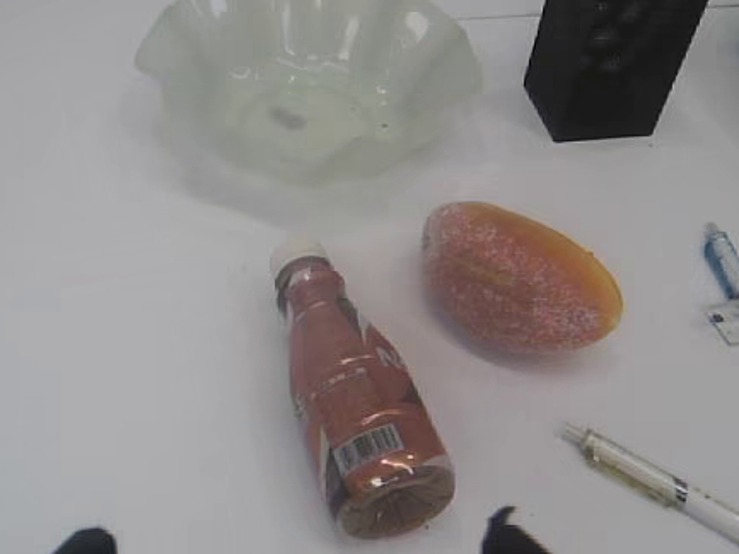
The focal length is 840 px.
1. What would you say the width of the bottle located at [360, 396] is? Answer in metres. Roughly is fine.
Around 0.05 metres across.
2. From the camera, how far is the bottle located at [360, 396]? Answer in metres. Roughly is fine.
It's roughly 0.37 metres from the lens.
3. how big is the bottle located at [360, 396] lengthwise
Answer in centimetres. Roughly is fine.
It's about 15 centimetres long.
